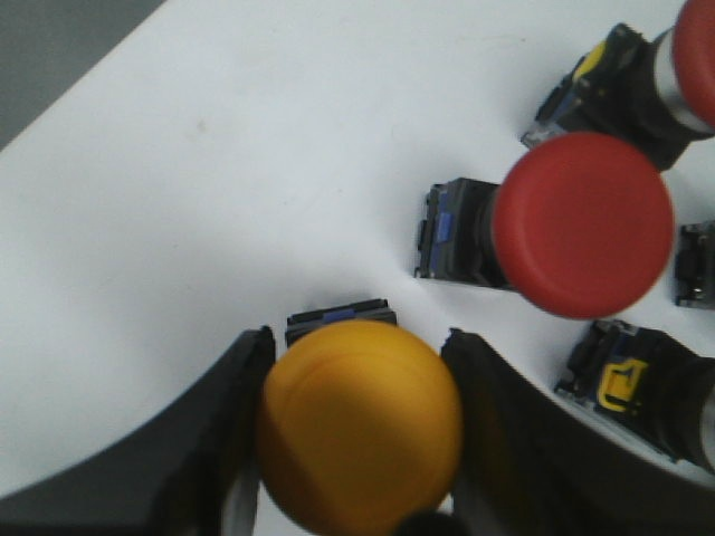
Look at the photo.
Say whether the point at (280, 471) is located less than 4 centimetres from the camera that shot this. True or false?

false

how far away is the point at (451, 113) from the camera in this shot
Measure in cm. Digits only.

18.7

the depth at the point at (582, 315)? Measure in cm. Digits only.

11.1

Seen from the camera, which is farther off, the point at (622, 112) or the point at (592, 354)?

point at (592, 354)

what is distance of the point at (286, 31) to the camera
Measure in cm. Digits only.

18.1

From this vantage point, how far off is the point at (369, 168)? Measure in cm. Digits only.

18.2

Give me the direct distance from the point at (622, 112) to the point at (286, 31). Measure in cm. Digits only.

10.6

